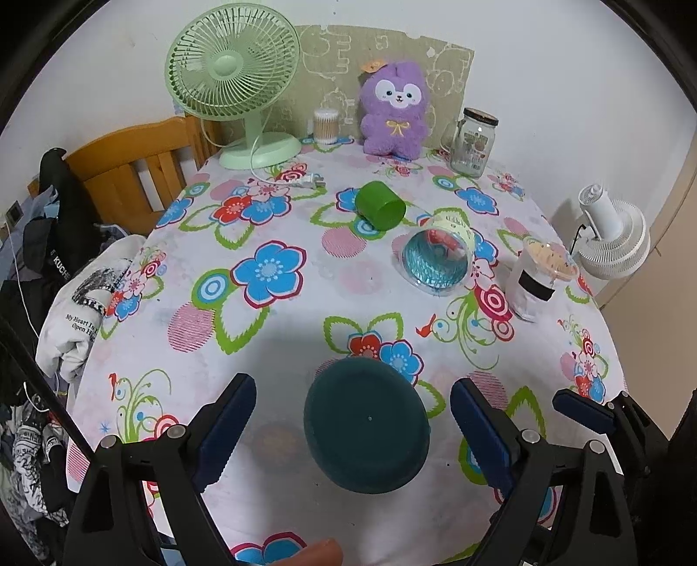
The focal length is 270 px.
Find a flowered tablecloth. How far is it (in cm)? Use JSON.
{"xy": [270, 331], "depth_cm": 24.2}
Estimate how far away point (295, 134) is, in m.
0.527
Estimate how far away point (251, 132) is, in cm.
41.7
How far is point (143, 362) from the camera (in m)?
0.207
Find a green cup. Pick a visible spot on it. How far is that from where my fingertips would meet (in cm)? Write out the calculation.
Where the fingertips would meet: at (351, 373), depth ≈ 13.1 cm
Green cup: at (380, 205), depth ≈ 30.3 cm
Ahead = object depth - fingertip depth = 30.3 - 13.1 = 17.2 cm
Right of the fingertips ≈ 3.5 cm
Down from the fingertips ≈ -15.2 cm
Distance = √(ahead² + right² + down²) = √(17.2² + 3.5² + (-15.2)²) = 23.2 cm
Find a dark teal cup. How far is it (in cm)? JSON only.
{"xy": [368, 425], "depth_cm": 10.0}
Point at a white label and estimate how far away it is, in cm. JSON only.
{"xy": [538, 279], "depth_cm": 22.6}
